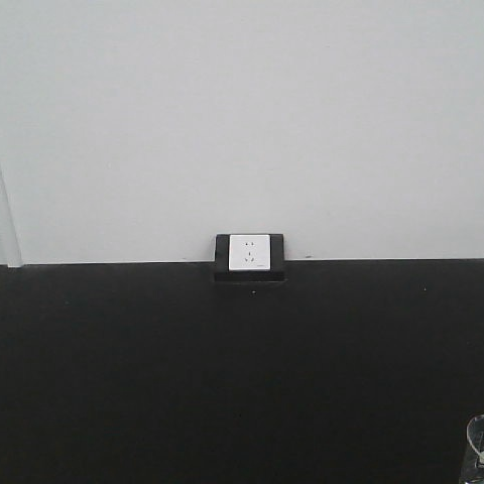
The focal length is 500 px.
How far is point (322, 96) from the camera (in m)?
0.971
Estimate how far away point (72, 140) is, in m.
0.995
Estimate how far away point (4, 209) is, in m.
1.028
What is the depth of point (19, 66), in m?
0.922
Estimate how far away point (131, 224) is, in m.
1.062
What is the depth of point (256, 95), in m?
0.963
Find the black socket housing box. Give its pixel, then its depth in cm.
(252, 257), 103.6 cm
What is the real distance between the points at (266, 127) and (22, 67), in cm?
46.7
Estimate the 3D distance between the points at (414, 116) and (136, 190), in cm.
58.6
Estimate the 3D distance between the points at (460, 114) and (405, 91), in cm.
12.5
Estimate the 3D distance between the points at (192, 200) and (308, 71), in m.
0.352
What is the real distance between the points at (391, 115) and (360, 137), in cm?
7.4
